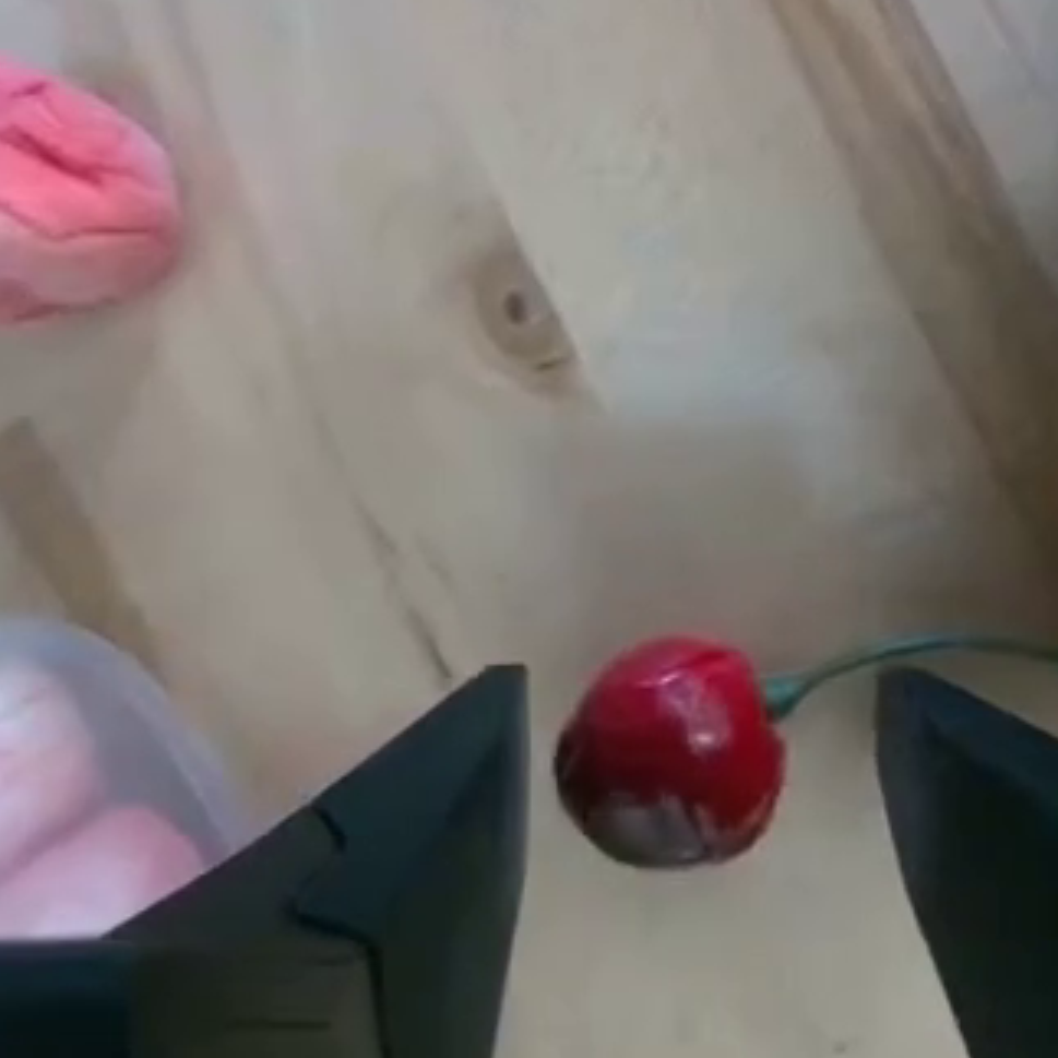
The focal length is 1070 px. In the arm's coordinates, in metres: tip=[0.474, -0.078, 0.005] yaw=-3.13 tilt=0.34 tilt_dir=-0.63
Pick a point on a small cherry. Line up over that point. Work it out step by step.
Small cherry: pixel (669, 748)
Going straight down, the gripper lands at: (733, 709)
Offset right in the picture ~ -0.004 m
Offset up in the picture ~ 0.001 m
Picture right, in the arm's axes = (cos(yaw), sin(yaw)) = (cos(-3.13), sin(-3.13)) = (-1.000, -0.012)
Picture up, in the arm's axes = (-sin(yaw), cos(yaw)) = (0.012, -1.000)
Move = offset right * picture right + offset up * picture up = -0.004 * (-1.000, -0.012) + 0.001 * (0.012, -1.000) = (0.004, -0.001) m
Target = tip + move = (0.474, -0.078) + (0.004, -0.001) = (0.478, -0.079) m
Distance to move = sqrt(0.004**2 + (-0.001)**2) = 0.004 m
Lined up before moving (within 0.02 m)? 0.004 < 0.02, so yes
